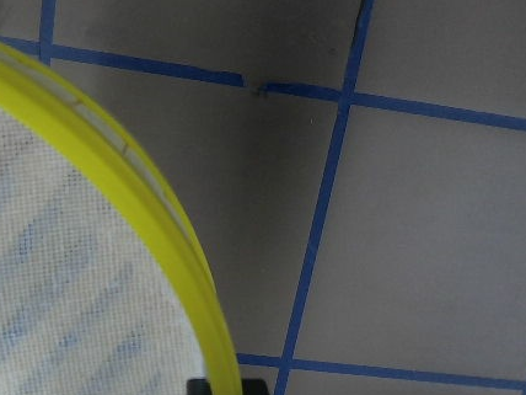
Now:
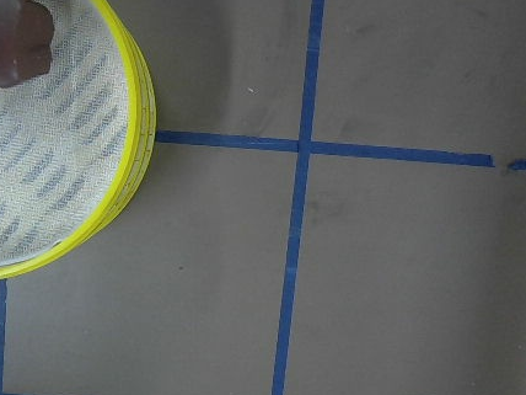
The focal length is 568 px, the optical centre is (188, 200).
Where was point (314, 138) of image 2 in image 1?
[55, 41]
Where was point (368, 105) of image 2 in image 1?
[114, 8]
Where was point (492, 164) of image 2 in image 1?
[242, 84]
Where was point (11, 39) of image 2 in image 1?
out of view
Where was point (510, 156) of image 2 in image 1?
[261, 77]
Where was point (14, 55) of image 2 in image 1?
out of view
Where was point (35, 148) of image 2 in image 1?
out of view
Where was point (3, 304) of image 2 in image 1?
out of view
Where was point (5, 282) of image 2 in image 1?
out of view
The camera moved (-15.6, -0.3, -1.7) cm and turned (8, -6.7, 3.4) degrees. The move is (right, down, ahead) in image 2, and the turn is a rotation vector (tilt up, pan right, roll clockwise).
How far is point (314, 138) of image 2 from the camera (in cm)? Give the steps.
Same point in image 1: (55, 41)
Lens distortion: small
Without the rotation = (55, 41) rotated by (-8, 6.7, -3.4) degrees = (120, 132)
Parallax in x = 120 − 314 = -194 px
Pixels from centre = 120 − 188 = -68 px
Depth = (focal length × move right − pixels from centre × move ahead) / parallax = (568 × (-15.6) − (-68) × (-1.7)) / (-194) = (-8860.8 − 115.6) / (-194) = -8976.4 / (-194) = 46.3 cm
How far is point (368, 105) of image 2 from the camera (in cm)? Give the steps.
Same point in image 1: (114, 8)
Lens distortion: small
Without the rotation = (114, 8) rotated by (-8, 6.7, -3.4) degrees = (174, 97)
Parallax in x = 174 − 368 = -194 px
Pixels from centre = 174 − 188 = -14 px
Depth = (focal length × move right − pixels from centre × move ahead) / parallax = (568 × (-15.6) − (-14) × (-1.7)) / (-194) = (-8860.8 − 23.8) / (-194) = -8884.6 / (-194) = 45.8 cm
